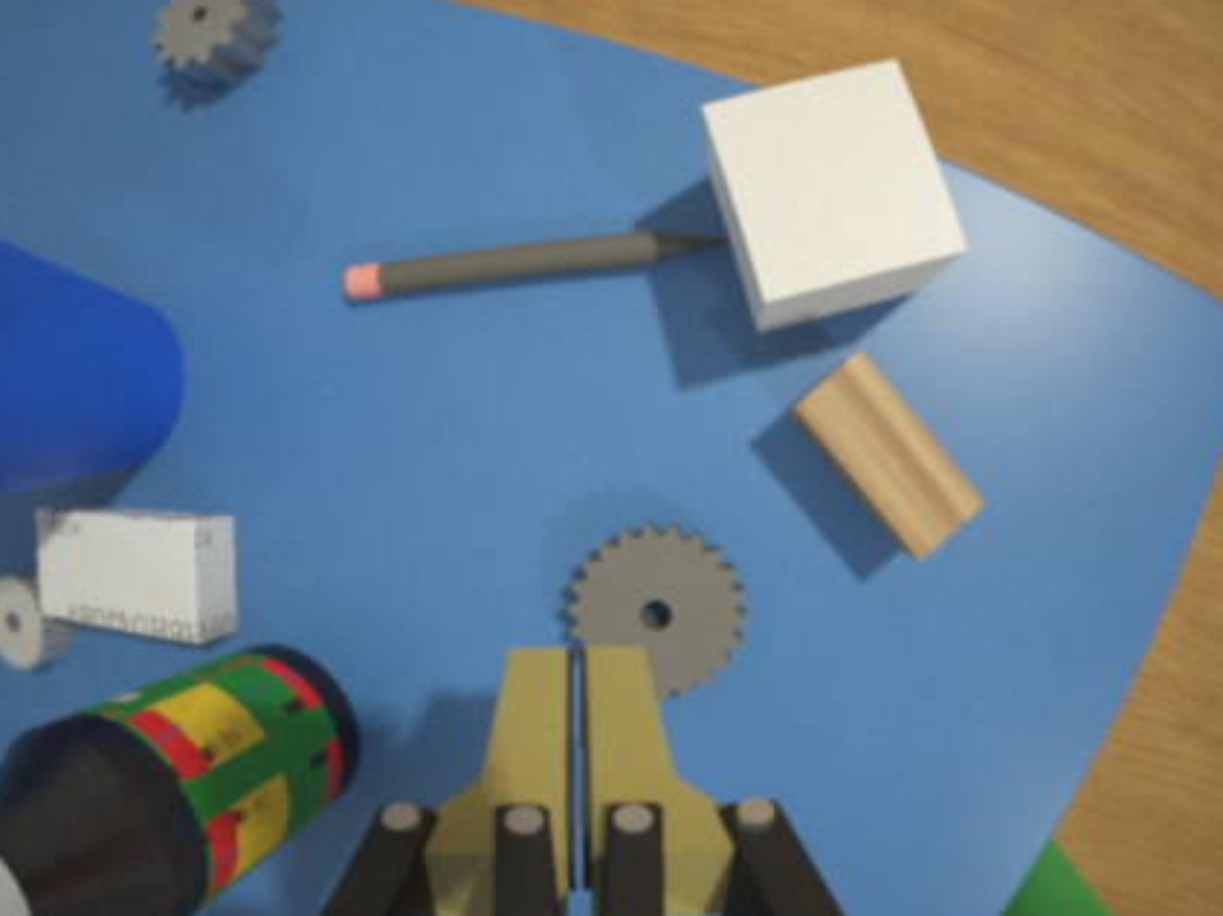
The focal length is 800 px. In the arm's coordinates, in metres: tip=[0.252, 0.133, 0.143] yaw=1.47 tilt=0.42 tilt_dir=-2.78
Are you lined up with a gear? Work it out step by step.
Gear: pixel (673, 581)
Going straight down, the gripper lands at: (638, 590)
Error right in the image ≈ 0.010 m
Error up in the image ≈ 0.002 m
Image right, in the arm's axes = (cos(yaw), sin(yaw)) = (cos(1.47), sin(1.47)) = (0.101, 0.995)
Image up, in the arm's axes = (-sin(yaw), cos(yaw)) = (-0.995, 0.101)
Move = error right × image right + error up × image up = 0.010 × (0.101, 0.995) + 0.002 × (-0.995, 0.101) = (-0.001, 0.010) m
Target = tip + move = (0.252, 0.133) + (-0.001, 0.010) = (0.251, 0.143) m
Length of the move = √((-0.001)² + 0.010²) = 0.010 m
Lined up (within 0.02 m)? 0.010 < 0.02, so yes
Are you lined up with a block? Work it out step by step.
Block: pixel (888, 456)
Going straight down, the gripper lands at: (638, 590)
Error right in the image ≈ 0.066 m
Error up in the image ≈ 0.036 m
Image right, in the arm's axes = (cos(yaw), sin(yaw)) = (cos(1.47), sin(1.47)) = (0.101, 0.995)
Image up, in the arm's axes = (-sin(yaw), cos(yaw)) = (-0.995, 0.101)
Move = error right × image right + error up × image up = 0.066 × (0.101, 0.995) + 0.036 × (-0.995, 0.101) = (-0.029, 0.069) m
Target = tip + move = (0.252, 0.133) + (-0.029, 0.069) = (0.223, 0.202) m
Length of the move = √((-0.029)² + 0.069²) = 0.075 m
Lined up (within 0.02 m)? 0.075 ≥ 0.02, so no
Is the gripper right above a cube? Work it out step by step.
Cube: pixel (830, 195)
Going straight down, the gripper lands at: (638, 590)
Error right in the image ≈ 0.051 m
Error up in the image ≈ 0.096 m
Image right, in the arm's axes = (cos(yaw), sin(yaw)) = (cos(1.47), sin(1.47)) = (0.101, 0.995)
Image up, in the arm's axes = (-sin(yaw), cos(yaw)) = (-0.995, 0.101)
Move = error right × image right + error up × image up = 0.051 × (0.101, 0.995) + 0.096 × (-0.995, 0.101) = (-0.090, 0.060) m
Target = tip + move = (0.252, 0.133) + (-0.090, 0.060) = (0.162, 0.193) m
Length of the move = √((-0.090)² + 0.060²) = 0.108 m
Lined up (within 0.02 m)? 0.108 ≥ 0.02, so no
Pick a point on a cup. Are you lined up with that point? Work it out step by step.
Cup: pixel (4, 381)
Going straight down, the gripper lands at: (638, 590)
Error right in the image ≈ -0.151 m
Error up in the image ≈ 0.058 m
Image right, in the arm's axes = (cos(yaw), sin(yaw)) = (cos(1.47), sin(1.47)) = (0.101, 0.995)
Image up, in the arm's axes = (-sin(yaw), cos(yaw)) = (-0.995, 0.101)
Move = error right × image right + error up × image up = -0.151 × (0.101, 0.995) + 0.058 × (-0.995, 0.101) = (-0.073, -0.144) m
Target = tip + move = (0.252, 0.133) + (-0.073, -0.144) = (0.179, -0.011) m
Length of the move = √((-0.073)² + (-0.144)²) = 0.161 m
Lined up (within 0.02 m)? 0.161 ≥ 0.02, so no
